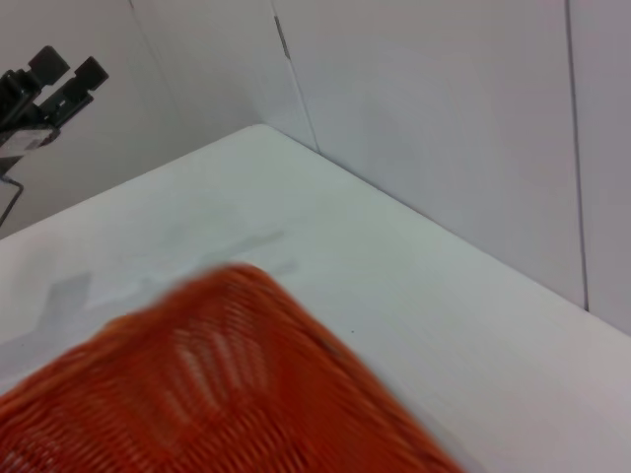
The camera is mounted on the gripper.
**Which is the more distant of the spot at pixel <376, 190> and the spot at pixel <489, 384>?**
spot at pixel <376, 190>

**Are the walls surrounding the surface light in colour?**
Yes, the walls are a pale grey or white.

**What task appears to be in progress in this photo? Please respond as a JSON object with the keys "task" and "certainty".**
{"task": "handling or moving a container over a white surface", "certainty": "low"}

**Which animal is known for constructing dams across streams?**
The beaver

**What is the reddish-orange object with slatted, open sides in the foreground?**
A plastic basket

